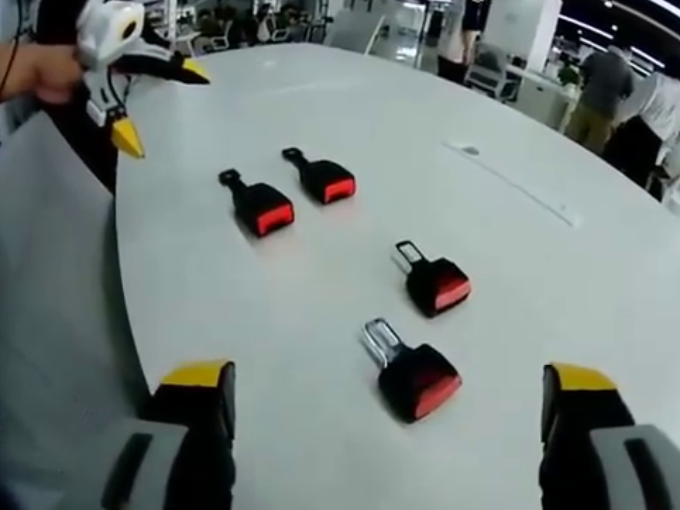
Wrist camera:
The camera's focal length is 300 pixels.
1. The spot at pixel (557, 323) and the spot at pixel (374, 444): which one is nearer to the camera?
The spot at pixel (374, 444)
2. Estimate the true distance between the spot at pixel (288, 161) and the spot at pixel (342, 114). No need to be exact.
25 cm
3. Along the optical axis, what's the offset from the spot at pixel (470, 443) to the spot at pixel (622, 259)? No need to be exact.
17 cm
